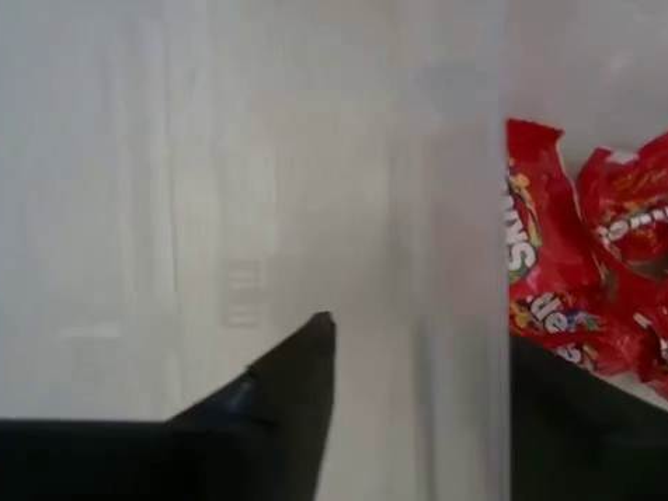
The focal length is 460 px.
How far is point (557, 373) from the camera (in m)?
0.073
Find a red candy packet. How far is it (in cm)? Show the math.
Pixel: (552, 261)
Endpoints: (545, 126), (555, 291)
Span in the image = √((555 − 545)² + (291 − 126)²) = 165 px
Real span ≈ 7.1 cm
Distance = focal length × real span / span in the image = 460 × 7.1 / 165 = 19.8 cm
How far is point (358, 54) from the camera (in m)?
0.206
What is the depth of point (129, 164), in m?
0.200
